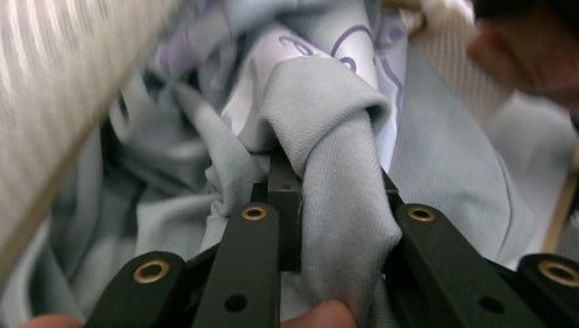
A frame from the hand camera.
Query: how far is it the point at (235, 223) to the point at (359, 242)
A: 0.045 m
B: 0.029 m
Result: B
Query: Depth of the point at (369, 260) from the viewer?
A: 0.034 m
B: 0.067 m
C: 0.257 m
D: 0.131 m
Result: B
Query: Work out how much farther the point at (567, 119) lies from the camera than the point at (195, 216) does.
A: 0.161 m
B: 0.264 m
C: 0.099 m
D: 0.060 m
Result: C
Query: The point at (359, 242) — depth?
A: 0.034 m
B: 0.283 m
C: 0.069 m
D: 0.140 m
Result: C
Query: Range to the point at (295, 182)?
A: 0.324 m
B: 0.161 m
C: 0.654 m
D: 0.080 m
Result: D
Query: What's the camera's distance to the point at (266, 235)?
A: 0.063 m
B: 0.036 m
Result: A
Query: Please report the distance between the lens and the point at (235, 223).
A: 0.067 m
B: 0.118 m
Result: A
